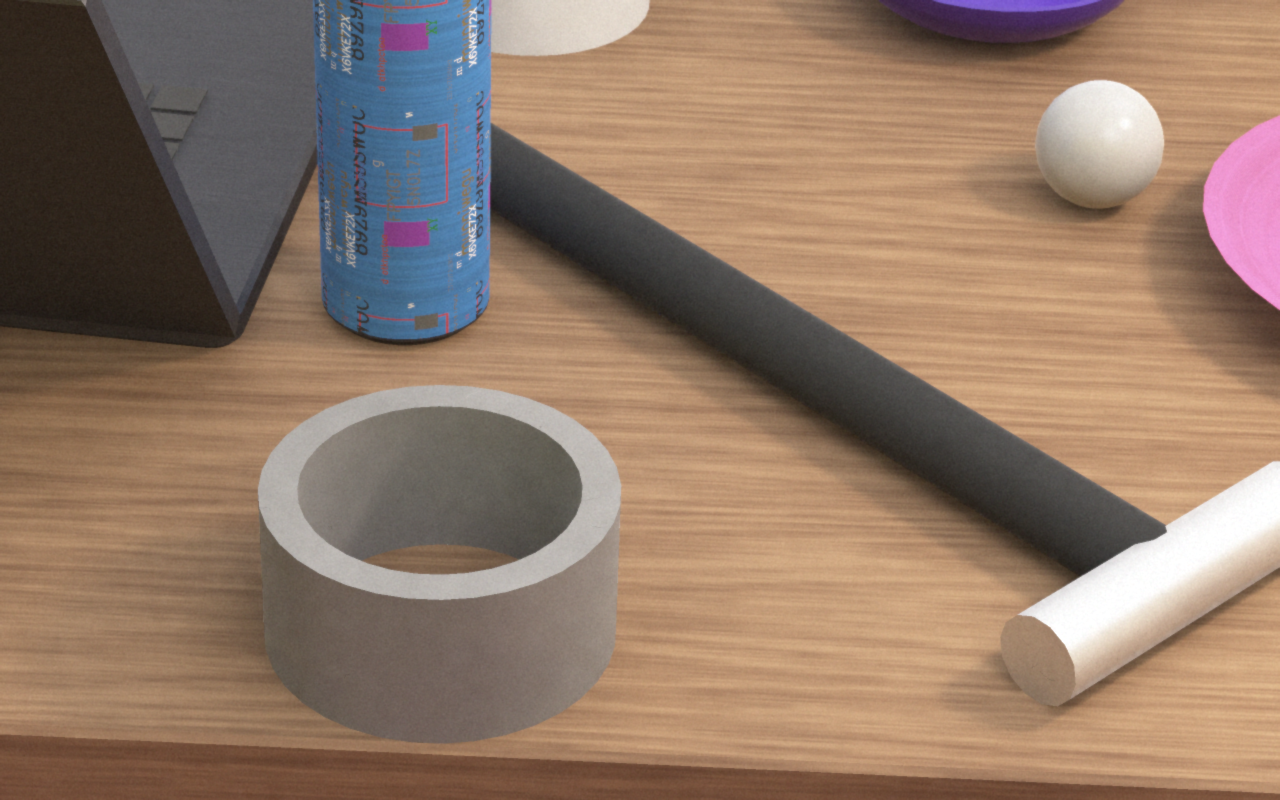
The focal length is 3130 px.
Can you estimate how far the point at [1139, 1] is from the ball seen at [1099, 144]? (in inches) Round it. -> 7
depth from camera for the ball seen at [1099, 144]
(in inches) Round it. -> 41
Camera-wise, the point at [156, 111] or the hammer seen at [925, 436], which is closer? -> hammer seen at [925, 436]
Distance, the point at [298, 91] to the hammer seen at [925, 436]? (in inches) Round it. -> 11
Depth reading at the point at [1139, 1]? (in inches) Round it. -> 47
The point at [1257, 556] is how far from the camera? (in inches) Round it. -> 34
